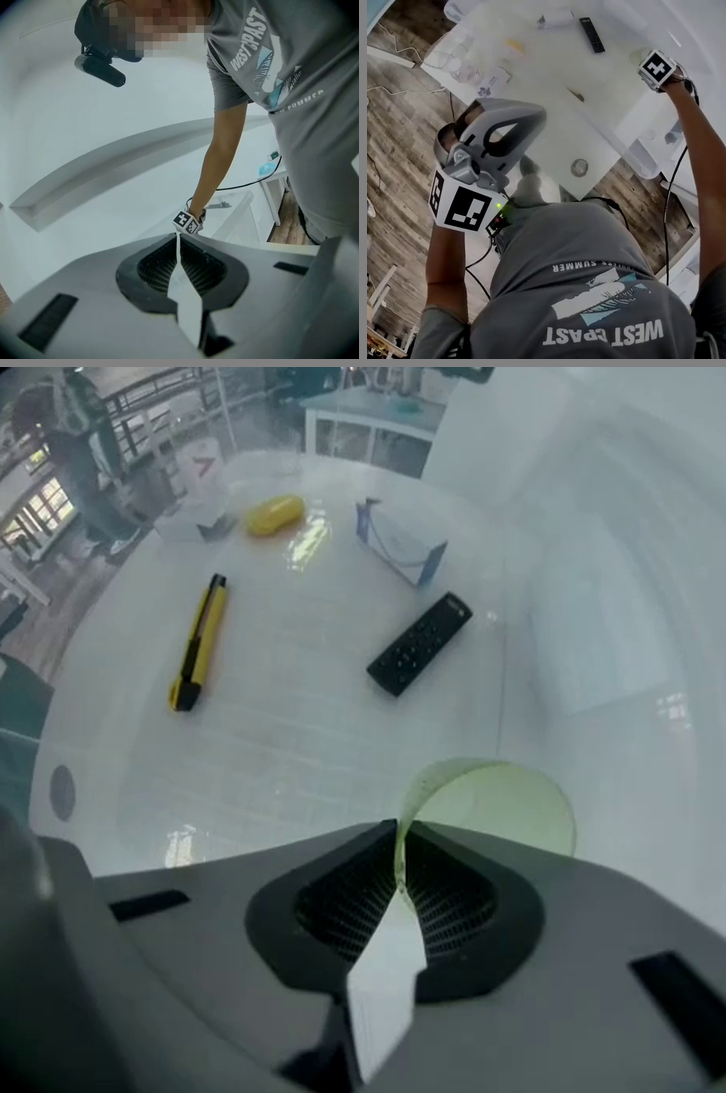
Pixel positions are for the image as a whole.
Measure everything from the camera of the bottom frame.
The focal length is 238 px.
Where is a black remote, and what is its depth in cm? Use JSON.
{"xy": [422, 643], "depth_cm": 26.5}
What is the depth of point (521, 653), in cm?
29.7
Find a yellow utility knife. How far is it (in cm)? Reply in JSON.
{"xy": [201, 643], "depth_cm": 22.0}
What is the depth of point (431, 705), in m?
0.258
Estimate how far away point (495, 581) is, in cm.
32.4
